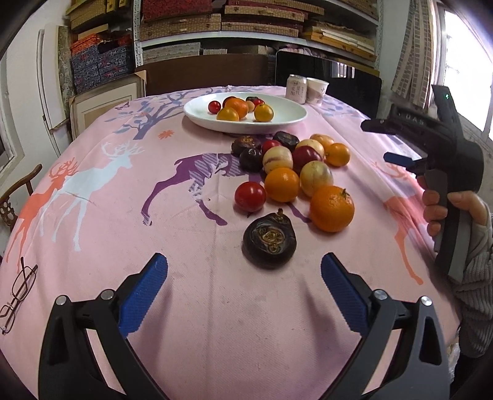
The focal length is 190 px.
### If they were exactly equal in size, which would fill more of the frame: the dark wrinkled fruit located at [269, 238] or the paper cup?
the dark wrinkled fruit

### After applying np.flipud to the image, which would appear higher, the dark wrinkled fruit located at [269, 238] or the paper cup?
the dark wrinkled fruit

